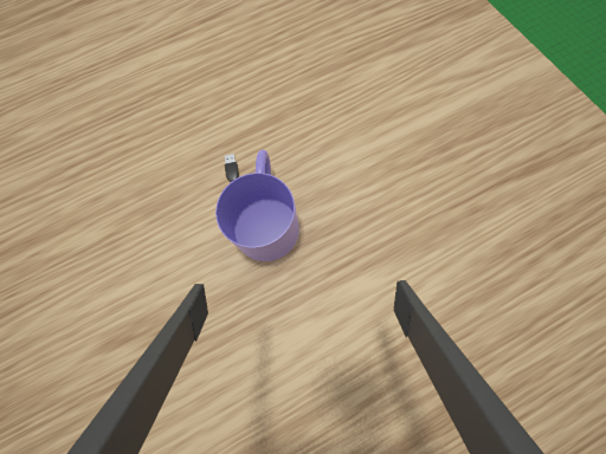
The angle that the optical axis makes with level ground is 72 degrees.
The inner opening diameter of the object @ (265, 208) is 72 mm.
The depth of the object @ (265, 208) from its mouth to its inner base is 62 mm.
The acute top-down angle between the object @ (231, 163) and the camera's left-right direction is 79 degrees.
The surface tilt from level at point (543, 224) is 0 degrees.
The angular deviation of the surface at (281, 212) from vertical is 89 degrees.
